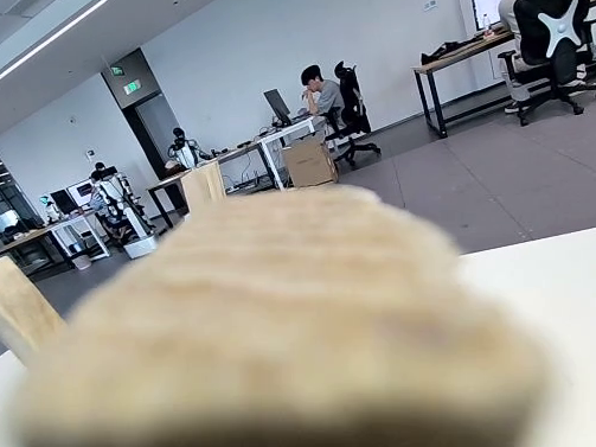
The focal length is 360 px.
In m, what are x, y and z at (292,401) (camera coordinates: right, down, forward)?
(-0.001, 0.031, 0.060)

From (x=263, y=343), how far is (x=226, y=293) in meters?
0.01

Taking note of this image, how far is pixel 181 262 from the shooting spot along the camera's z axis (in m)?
0.07

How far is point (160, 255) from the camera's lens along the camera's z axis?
0.07m

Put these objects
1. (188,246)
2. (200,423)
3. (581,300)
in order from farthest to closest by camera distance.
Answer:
(581,300)
(188,246)
(200,423)

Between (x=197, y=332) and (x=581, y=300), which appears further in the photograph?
(x=581, y=300)

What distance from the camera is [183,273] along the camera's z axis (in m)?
0.07

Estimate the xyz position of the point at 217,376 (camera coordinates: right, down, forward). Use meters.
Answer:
(-0.013, 0.024, 0.055)

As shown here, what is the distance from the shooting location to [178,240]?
0.252 ft

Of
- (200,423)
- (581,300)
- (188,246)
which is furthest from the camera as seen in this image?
(581,300)

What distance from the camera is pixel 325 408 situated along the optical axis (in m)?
0.06

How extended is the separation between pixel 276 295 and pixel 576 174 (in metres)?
2.09

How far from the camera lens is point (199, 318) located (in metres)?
0.06

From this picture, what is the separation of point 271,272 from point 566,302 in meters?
0.34

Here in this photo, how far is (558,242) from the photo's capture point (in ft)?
1.26

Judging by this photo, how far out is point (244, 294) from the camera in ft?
0.21

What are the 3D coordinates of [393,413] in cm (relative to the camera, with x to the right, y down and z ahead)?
(1.8, 3.5, 6.4)

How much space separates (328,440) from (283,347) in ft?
0.09

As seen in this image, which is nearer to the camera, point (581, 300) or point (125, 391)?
point (125, 391)

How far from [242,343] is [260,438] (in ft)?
0.06

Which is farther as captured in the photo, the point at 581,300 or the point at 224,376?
the point at 581,300

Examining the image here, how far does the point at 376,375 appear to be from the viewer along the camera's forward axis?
0.209 feet
